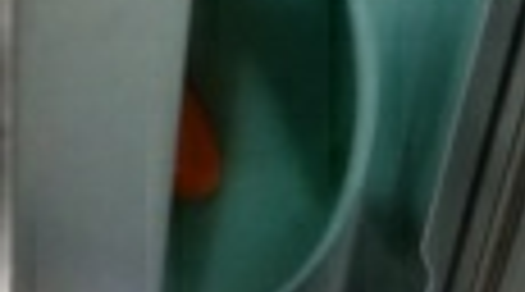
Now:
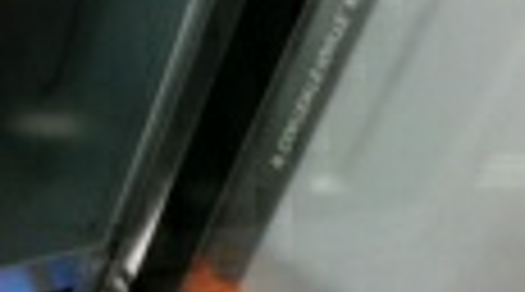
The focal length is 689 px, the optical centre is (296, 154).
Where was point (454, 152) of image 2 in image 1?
out of view
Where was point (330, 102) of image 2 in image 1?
out of view
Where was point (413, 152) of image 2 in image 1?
out of view
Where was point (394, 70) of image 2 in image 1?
out of view
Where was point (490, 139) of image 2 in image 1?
out of view
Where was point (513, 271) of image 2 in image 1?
out of view
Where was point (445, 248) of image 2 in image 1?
out of view
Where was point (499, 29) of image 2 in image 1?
out of view
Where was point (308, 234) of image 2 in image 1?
out of view
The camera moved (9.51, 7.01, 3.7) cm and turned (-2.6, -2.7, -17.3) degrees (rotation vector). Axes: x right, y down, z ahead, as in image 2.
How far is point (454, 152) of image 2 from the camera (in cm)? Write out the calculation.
Same point in image 1: out of view, so can't triangulate
Depth by eye ≈ 17.5 cm
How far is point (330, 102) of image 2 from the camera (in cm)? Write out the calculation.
Same point in image 1: out of view, so can't triangulate
Depth by eye ≈ 19.5 cm
